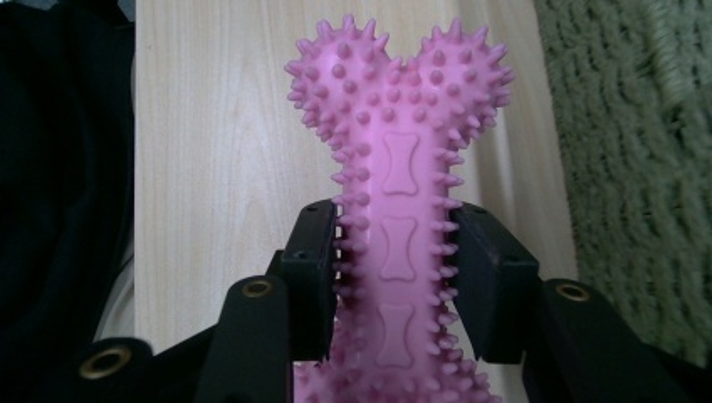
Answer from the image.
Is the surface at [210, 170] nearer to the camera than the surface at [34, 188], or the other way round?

the surface at [210, 170]

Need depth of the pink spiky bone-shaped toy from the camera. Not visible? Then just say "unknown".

about 7.6 cm

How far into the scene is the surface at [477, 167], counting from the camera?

about 19.2 cm

